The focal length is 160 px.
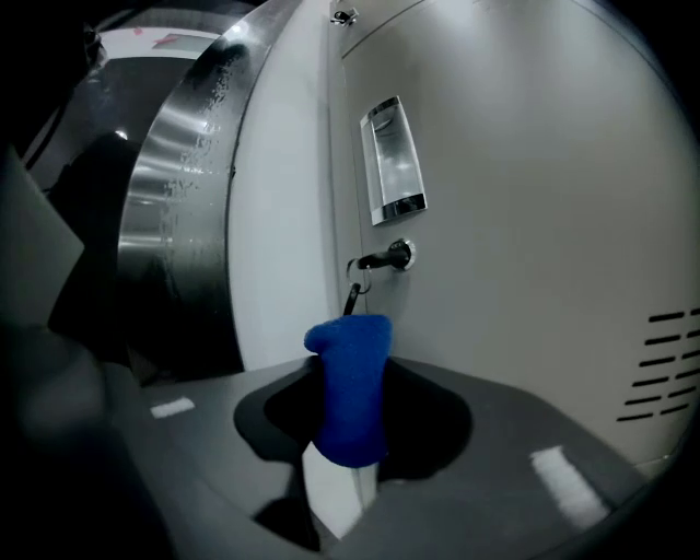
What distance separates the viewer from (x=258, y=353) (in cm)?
13.6

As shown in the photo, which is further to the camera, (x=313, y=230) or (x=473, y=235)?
(x=313, y=230)

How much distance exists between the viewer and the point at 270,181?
14.5cm

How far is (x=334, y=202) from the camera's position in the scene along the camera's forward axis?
155 millimetres

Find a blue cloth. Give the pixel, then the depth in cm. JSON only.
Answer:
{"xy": [350, 388], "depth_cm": 7.2}

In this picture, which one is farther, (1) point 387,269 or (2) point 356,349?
(1) point 387,269

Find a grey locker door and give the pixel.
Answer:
(525, 220)

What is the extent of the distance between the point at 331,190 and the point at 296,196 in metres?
0.038

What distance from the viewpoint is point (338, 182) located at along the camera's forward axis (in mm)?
148

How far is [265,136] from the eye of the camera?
138 mm

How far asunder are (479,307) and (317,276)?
0.466 ft

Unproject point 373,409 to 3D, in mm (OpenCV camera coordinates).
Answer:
(11, 66, 69)

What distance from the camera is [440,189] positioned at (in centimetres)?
8.2

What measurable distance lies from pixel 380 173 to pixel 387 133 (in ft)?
0.114

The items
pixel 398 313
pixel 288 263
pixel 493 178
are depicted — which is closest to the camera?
pixel 493 178

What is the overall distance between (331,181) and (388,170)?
2.99 inches

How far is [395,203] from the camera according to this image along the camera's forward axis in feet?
0.341

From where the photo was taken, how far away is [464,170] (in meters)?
0.070

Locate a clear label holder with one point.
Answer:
(394, 159)

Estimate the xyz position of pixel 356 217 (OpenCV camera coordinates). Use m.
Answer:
(0.004, -0.050, 0.134)
